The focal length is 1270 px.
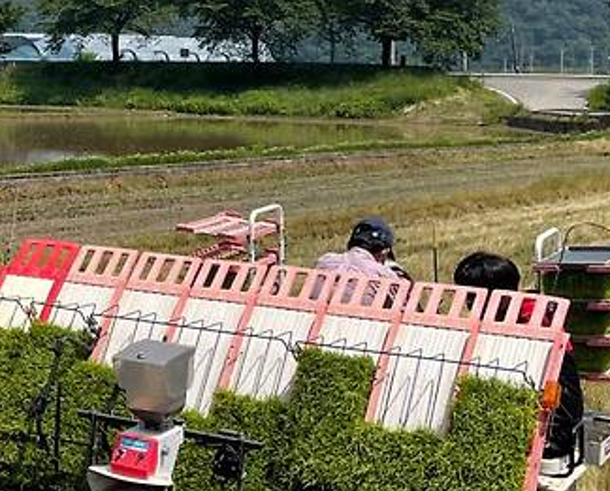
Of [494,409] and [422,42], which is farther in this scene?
[422,42]

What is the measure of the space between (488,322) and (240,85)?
7312cm

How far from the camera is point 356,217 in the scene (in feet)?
65.9

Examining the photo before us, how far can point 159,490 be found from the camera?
15.3 feet

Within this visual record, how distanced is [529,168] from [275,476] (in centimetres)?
2857

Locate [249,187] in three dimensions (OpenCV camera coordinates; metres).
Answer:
(-1.15, -1.20, 26.39)

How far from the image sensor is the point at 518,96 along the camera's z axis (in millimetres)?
71999

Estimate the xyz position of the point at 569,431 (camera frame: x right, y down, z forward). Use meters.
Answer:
(1.09, 0.77, 5.30)

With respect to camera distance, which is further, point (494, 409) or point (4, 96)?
point (4, 96)

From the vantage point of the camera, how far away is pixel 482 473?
4.48m

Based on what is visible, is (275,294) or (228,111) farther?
(228,111)

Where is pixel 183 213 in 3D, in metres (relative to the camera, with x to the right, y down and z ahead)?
(-2.02, -0.53, 21.16)

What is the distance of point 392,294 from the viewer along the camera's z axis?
17.5ft

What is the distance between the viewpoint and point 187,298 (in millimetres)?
5409

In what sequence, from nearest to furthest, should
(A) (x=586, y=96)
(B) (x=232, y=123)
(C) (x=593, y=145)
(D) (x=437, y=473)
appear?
1. (D) (x=437, y=473)
2. (C) (x=593, y=145)
3. (B) (x=232, y=123)
4. (A) (x=586, y=96)

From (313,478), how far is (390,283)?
40.2 inches

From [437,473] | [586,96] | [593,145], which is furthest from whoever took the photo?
[586,96]

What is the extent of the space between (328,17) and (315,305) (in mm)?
76583

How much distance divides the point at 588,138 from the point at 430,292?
3992 centimetres

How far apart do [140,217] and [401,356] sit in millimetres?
15990

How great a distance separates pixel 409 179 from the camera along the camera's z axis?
29.0m

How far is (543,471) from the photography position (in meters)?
5.20

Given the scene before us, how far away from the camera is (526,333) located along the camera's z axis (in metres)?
4.84
